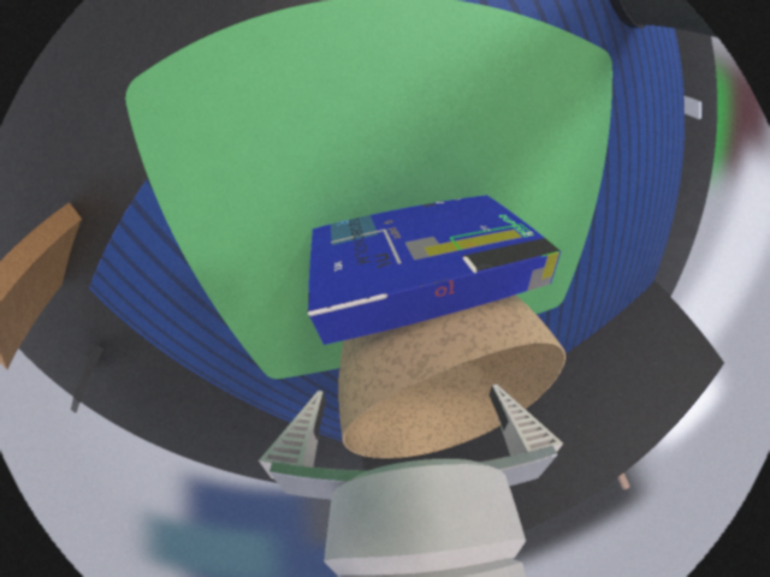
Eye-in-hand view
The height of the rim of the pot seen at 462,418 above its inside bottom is 13.9 cm.
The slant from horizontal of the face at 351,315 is 0 deg.
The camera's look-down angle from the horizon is 49 deg.
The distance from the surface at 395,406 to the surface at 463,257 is 24.8 cm.
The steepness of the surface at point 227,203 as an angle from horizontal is 0 deg.
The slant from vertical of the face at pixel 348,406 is 1 deg.
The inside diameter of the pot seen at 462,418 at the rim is 22.4 cm.
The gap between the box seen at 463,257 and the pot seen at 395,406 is 0.5 cm.
